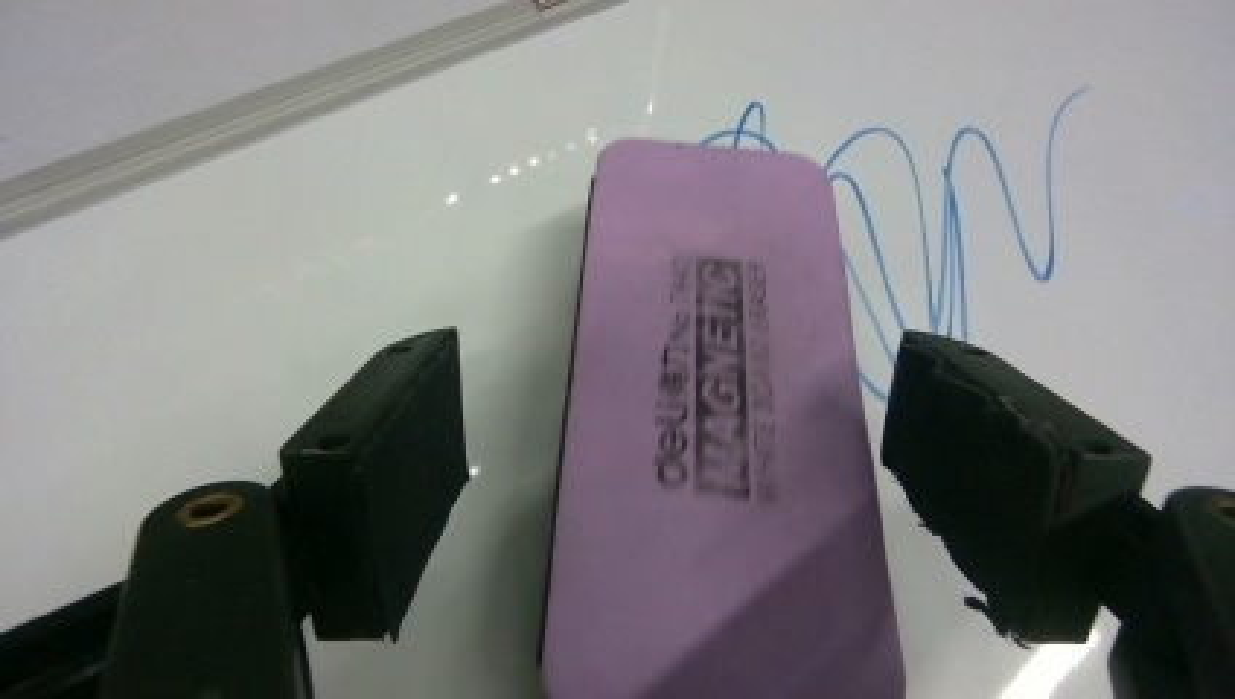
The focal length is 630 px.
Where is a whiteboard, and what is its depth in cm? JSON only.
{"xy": [202, 298], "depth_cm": 14.0}
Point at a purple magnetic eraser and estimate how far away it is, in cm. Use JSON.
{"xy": [723, 589], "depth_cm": 7.9}
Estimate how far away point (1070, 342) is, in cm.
15.1
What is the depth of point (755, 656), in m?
0.07
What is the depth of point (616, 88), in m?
0.18
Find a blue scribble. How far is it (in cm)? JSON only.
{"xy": [945, 275], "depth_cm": 15.9}
